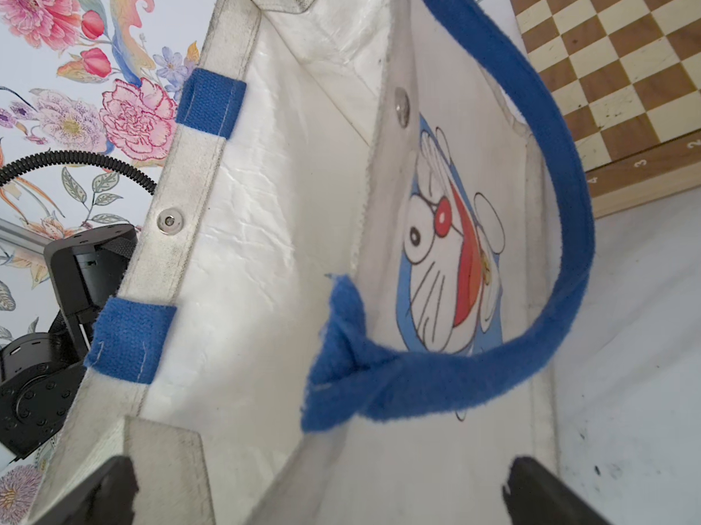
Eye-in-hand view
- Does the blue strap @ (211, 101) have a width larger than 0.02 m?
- Yes.
